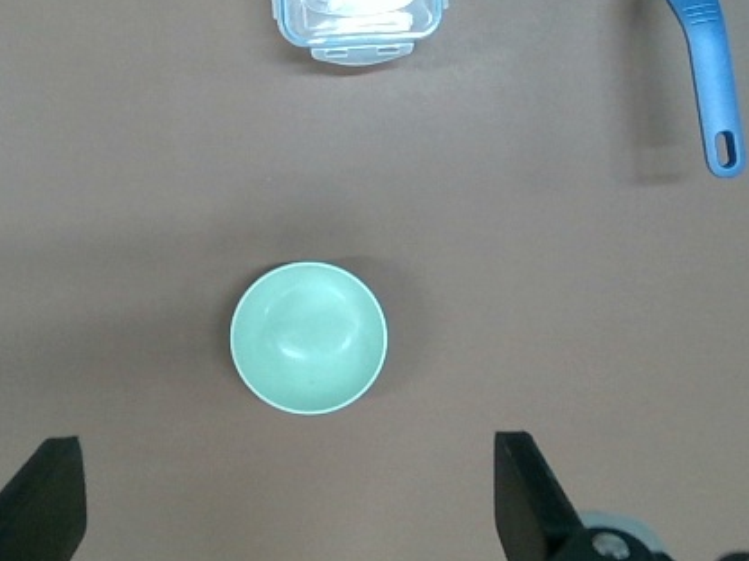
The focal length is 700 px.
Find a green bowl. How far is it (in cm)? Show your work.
Position in the image: (308, 326)
Opposite edges: (231, 338), (386, 338)
Size in pixels = 386 − 231 = 155 px
Real size ≈ 13.8 cm
Depth = focal length × real size / size in pixels = 700 × 13.8 / 155 = 62.3 cm
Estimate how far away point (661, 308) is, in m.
0.64
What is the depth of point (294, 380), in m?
0.64
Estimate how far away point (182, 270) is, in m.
0.64
